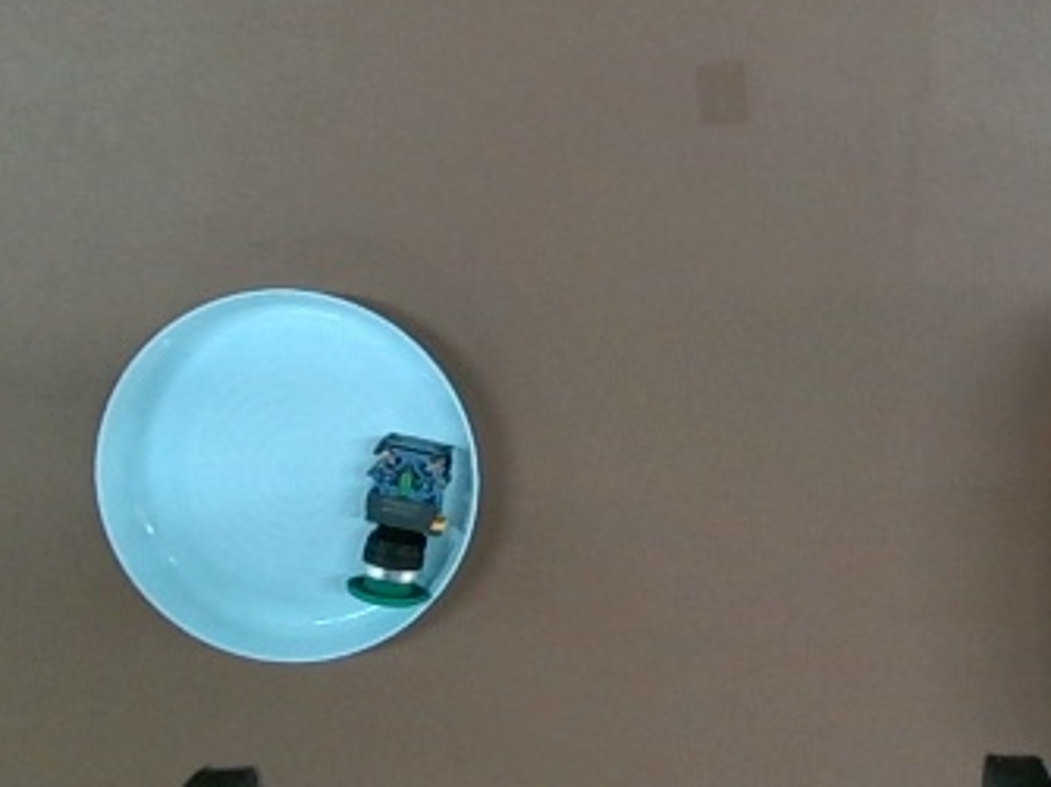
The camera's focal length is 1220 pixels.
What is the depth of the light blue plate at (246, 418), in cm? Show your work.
Physical span ~ 18.3 cm
Opposite edges: (288, 290), (288, 660)
Apparent span = 660 - 290 = 370 px
Distance from the camera = focal length * physical span / apparent span = 1220 * 18.3 / 370 = 60.3 cm
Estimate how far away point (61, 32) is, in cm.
58.1
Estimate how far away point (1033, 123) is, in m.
0.59
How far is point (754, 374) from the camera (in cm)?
60.3
